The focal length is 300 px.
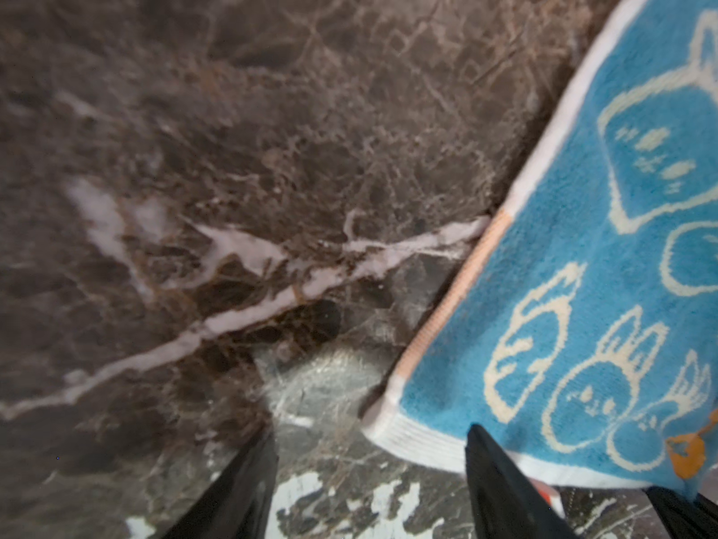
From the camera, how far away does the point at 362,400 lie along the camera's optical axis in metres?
0.103

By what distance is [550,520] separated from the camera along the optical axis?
0.190ft

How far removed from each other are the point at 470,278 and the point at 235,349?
0.237 ft

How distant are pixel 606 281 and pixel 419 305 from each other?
0.244 ft

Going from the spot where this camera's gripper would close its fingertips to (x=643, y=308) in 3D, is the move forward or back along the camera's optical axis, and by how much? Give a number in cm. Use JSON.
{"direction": "forward", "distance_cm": 2.8}

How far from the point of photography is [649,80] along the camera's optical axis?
0.084 meters

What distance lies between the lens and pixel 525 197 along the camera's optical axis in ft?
0.288

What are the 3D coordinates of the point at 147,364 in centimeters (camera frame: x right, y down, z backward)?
(-5.4, 2.3, -8.0)

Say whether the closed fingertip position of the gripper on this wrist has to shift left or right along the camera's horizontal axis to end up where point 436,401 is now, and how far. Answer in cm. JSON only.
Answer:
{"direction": "right", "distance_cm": 2.5}

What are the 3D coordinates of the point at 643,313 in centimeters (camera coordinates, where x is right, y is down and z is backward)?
(12.0, 1.7, -12.3)

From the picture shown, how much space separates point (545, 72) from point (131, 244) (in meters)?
0.112

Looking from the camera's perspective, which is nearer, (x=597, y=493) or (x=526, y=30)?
(x=526, y=30)

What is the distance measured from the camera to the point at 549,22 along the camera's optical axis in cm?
7.6

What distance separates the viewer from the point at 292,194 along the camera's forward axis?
0.245ft

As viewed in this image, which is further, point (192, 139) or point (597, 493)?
point (597, 493)

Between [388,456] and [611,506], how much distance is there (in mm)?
188

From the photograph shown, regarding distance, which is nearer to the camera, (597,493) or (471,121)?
(471,121)

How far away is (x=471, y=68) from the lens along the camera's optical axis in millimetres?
75

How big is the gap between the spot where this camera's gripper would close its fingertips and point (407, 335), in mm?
34

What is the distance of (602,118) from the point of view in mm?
85

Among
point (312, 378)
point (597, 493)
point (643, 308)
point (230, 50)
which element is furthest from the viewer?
point (597, 493)

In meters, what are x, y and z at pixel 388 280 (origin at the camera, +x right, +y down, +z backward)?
(0.009, 0.003, -0.090)

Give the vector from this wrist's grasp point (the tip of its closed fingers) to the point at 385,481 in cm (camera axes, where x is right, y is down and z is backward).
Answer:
(0.8, 2.9, -2.7)

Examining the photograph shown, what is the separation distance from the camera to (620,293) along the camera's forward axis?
0.373ft

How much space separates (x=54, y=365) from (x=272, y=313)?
0.166ft

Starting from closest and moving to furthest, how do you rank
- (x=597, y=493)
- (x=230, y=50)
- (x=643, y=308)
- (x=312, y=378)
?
(x=230, y=50), (x=312, y=378), (x=643, y=308), (x=597, y=493)

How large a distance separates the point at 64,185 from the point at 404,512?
15.6cm
